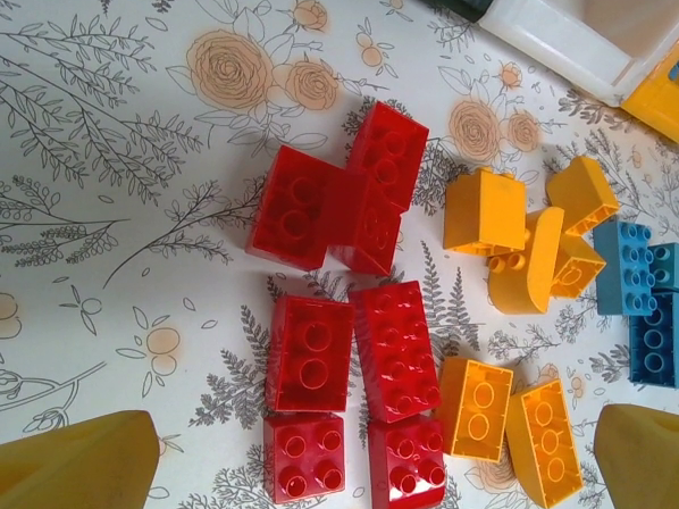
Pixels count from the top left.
left/right shift for the white container at (x=604, y=40) - right: 14.4 cm
the longer red lego at (x=392, y=332) camera range - 21.0 cm
Camera frame vertical offset sign from the tool axis for the orange lego at (x=541, y=441) - down
L/R of the orange lego at (x=541, y=441) w.r.t. gripper - right
camera depth of the orange lego at (x=541, y=441) - 24.4 cm
the longer red lego at (x=392, y=332) offset from gripper (L/R) - right: 1.0 cm
